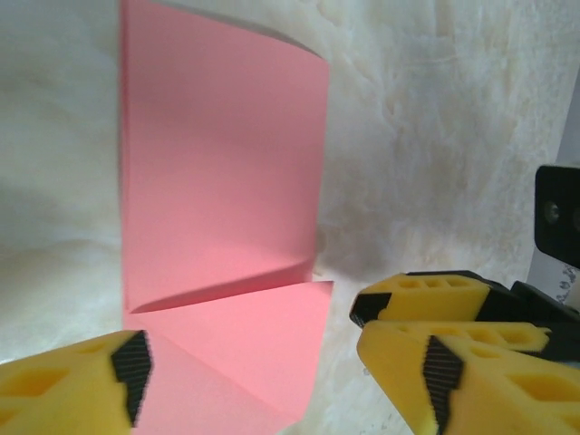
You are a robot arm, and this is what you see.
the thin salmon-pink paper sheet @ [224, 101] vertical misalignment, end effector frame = 5.2 cm up.
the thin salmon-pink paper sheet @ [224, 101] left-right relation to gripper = Left.
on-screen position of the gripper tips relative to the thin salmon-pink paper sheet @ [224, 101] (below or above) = Below.
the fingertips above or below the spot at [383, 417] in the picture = Above.
